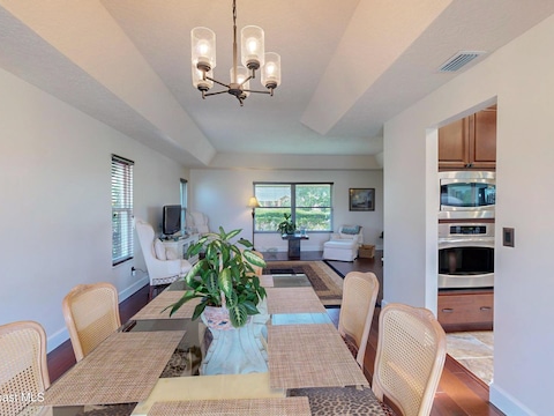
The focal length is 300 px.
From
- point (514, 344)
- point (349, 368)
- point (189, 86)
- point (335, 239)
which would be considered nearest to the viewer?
point (349, 368)

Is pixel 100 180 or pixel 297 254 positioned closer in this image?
pixel 100 180

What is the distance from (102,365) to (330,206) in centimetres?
781

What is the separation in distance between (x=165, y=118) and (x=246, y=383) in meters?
3.58

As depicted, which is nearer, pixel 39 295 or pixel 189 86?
pixel 39 295

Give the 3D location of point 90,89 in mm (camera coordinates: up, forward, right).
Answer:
(1004, 2592, -1580)

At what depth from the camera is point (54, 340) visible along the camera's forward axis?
279cm

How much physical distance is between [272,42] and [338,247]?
5284 mm

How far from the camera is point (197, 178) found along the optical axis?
328 inches

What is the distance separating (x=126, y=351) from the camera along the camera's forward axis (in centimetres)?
123

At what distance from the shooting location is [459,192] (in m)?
2.88

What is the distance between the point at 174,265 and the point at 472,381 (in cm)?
371

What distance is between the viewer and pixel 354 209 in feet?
28.2

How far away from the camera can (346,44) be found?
251 cm

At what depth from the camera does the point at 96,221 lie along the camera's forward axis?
11.7 ft

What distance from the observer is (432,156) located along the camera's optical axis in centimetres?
272

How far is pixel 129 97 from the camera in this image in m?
2.94

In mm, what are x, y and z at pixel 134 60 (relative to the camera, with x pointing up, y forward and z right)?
(1337, 2767, -1292)

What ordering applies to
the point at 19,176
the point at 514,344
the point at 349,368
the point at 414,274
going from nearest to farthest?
the point at 349,368
the point at 514,344
the point at 19,176
the point at 414,274

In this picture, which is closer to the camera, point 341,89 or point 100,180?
point 341,89

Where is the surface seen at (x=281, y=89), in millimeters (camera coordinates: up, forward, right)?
(1411, 3605, 51)

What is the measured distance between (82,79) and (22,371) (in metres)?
2.14

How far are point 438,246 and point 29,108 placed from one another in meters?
3.75
